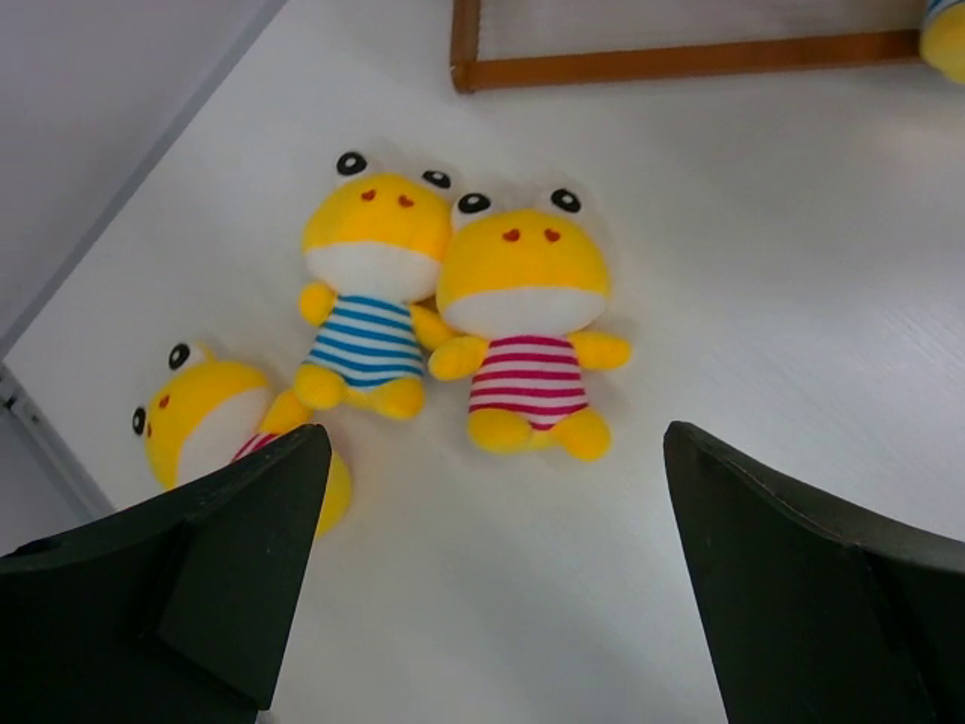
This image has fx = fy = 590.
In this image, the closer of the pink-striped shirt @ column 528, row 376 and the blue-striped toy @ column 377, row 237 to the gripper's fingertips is the pink-striped shirt.
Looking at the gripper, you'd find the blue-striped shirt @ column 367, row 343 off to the left in this shot.
